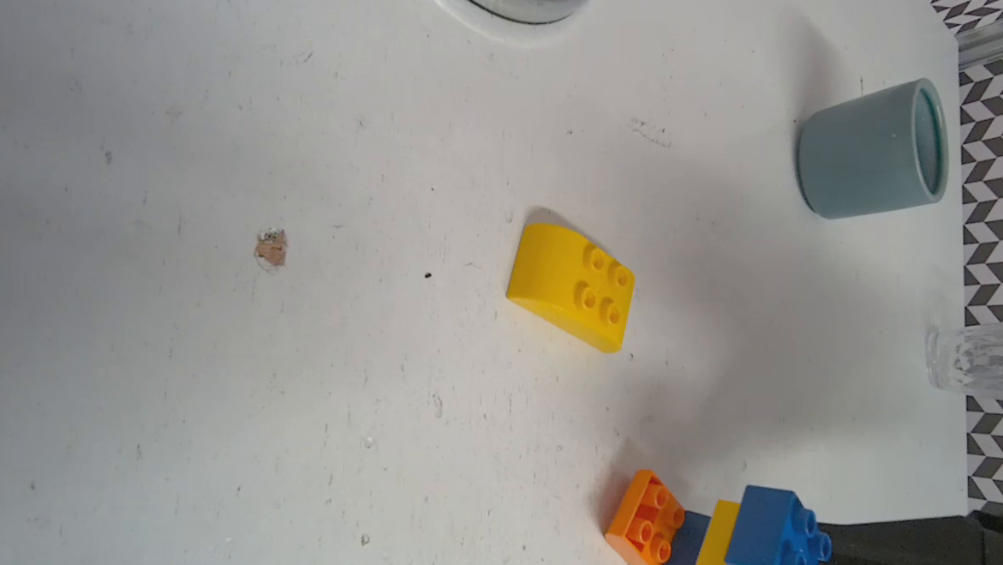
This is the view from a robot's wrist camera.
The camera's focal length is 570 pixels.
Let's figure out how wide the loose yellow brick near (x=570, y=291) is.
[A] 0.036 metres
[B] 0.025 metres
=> [A] 0.036 metres
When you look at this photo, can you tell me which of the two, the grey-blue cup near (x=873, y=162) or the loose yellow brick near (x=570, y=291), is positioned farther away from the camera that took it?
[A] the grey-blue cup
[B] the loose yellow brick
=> [A] the grey-blue cup
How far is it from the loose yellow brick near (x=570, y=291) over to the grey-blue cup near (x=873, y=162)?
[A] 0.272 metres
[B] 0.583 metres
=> [A] 0.272 metres
